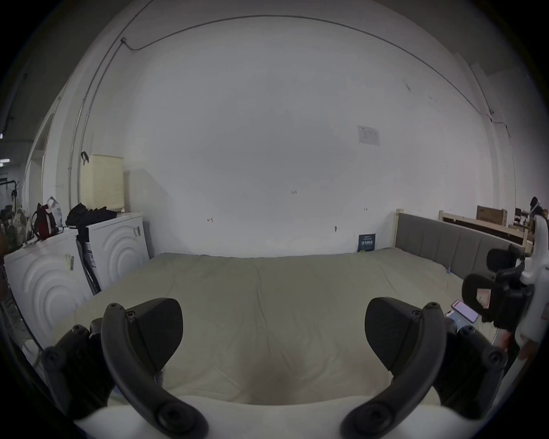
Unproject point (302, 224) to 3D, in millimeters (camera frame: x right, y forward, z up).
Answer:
(211, 1217, -36)

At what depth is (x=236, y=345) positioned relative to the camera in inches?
15.52

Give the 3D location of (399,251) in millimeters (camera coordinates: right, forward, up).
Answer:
(989, 1036, -247)

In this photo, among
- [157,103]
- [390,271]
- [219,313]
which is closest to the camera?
[219,313]

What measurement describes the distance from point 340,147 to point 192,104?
50.61 inches

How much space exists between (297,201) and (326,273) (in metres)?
0.562

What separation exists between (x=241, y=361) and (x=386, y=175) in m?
1.569

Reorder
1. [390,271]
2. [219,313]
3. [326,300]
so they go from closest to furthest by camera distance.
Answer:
1. [219,313]
2. [326,300]
3. [390,271]

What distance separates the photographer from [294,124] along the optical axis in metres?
1.099

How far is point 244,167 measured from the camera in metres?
1.143

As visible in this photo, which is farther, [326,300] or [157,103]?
[157,103]

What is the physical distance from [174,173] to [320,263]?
4.264 feet

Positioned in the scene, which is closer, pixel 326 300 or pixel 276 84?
pixel 326 300

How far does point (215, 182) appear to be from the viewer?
1154 mm

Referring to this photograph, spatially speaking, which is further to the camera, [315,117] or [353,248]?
[353,248]

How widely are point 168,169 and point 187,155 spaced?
0.216 m

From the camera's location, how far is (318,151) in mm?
1136

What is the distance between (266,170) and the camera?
115.1 centimetres

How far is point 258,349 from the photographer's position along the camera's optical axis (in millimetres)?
385

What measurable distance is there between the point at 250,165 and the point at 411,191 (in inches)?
58.97

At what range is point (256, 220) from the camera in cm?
120.1

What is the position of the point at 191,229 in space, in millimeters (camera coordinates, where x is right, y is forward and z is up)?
(-670, 1202, -77)

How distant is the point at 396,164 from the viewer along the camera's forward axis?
1157 mm
